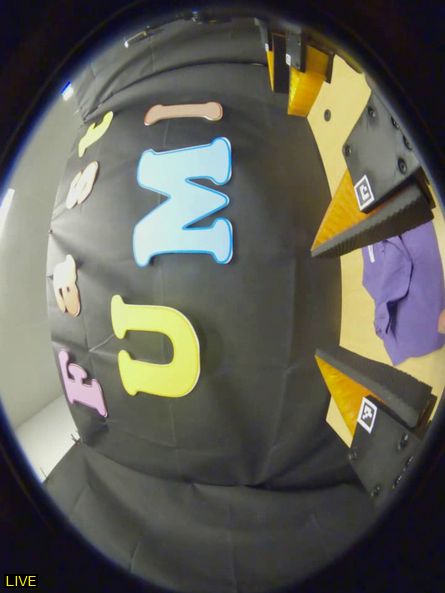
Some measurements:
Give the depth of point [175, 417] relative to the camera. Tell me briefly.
Along the camera's viewing axis, point [175, 417] is 58.4 cm out.
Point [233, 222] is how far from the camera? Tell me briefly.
From the lens, point [233, 222] is about 49.1 cm away.
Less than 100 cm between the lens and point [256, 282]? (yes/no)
yes
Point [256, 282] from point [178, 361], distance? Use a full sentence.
The real-world distance between point [256, 282] and point [178, 361] is approximately 35.0 cm.
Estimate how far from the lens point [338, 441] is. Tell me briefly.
The camera sees point [338, 441] at a depth of 57.6 cm.
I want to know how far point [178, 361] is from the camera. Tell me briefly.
Point [178, 361] sits 56.8 cm from the camera.
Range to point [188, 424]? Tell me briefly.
The distance from the camera to point [188, 424] is 58.0 cm.
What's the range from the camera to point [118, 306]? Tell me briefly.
The depth at point [118, 306] is 57.2 cm.
